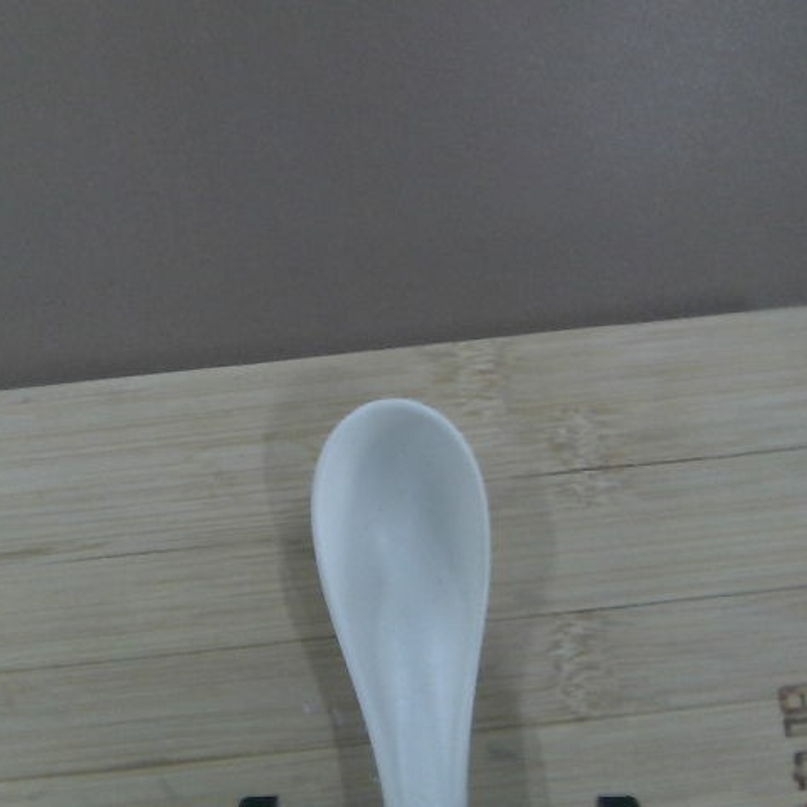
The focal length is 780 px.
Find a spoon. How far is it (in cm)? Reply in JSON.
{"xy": [399, 500], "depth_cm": 16.7}
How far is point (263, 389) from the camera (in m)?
0.18
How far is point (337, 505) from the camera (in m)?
0.17
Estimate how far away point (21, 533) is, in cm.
17.6
